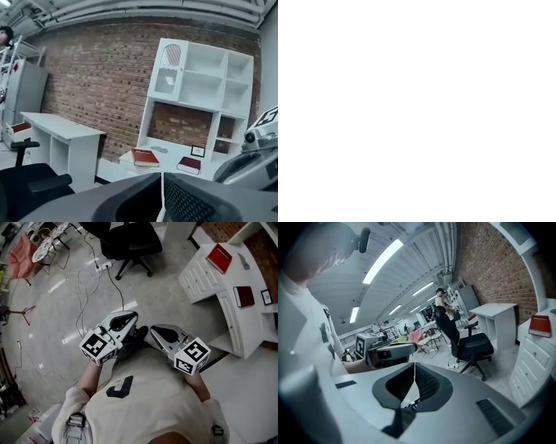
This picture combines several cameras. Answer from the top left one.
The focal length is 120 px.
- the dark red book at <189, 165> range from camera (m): 0.78
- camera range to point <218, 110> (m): 0.98
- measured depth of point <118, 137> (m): 1.60
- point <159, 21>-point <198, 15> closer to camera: point <198, 15>
